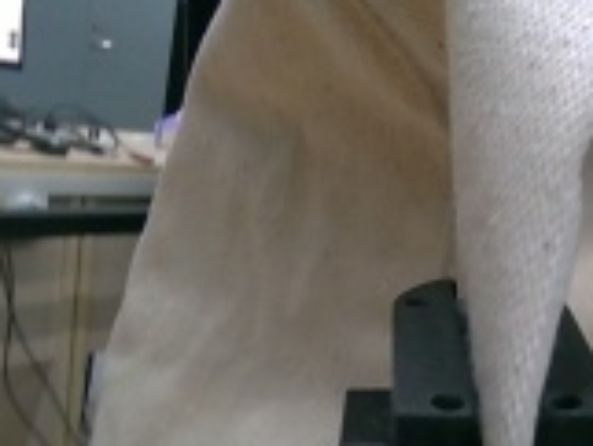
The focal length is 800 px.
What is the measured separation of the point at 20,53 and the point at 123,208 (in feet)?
1.66

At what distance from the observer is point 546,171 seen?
0.293ft

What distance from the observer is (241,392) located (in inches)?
6.47

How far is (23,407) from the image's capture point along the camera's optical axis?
5.301 ft

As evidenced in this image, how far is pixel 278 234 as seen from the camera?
6.61 inches

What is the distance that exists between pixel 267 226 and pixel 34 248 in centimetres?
143.3

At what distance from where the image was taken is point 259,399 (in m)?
0.16

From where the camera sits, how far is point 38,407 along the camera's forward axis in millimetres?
1621

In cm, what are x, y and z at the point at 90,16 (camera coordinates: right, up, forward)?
(-97.4, 98.0, 411.0)

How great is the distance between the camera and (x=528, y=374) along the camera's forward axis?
3.20 inches

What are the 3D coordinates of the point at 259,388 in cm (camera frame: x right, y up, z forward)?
(-0.7, -3.4, 16.4)

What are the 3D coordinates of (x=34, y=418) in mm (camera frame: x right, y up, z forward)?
(-516, -393, 1632)

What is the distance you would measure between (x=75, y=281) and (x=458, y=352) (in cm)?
156.4

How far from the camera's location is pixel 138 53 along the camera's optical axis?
4296mm

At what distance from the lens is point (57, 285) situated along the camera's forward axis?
1.57 metres
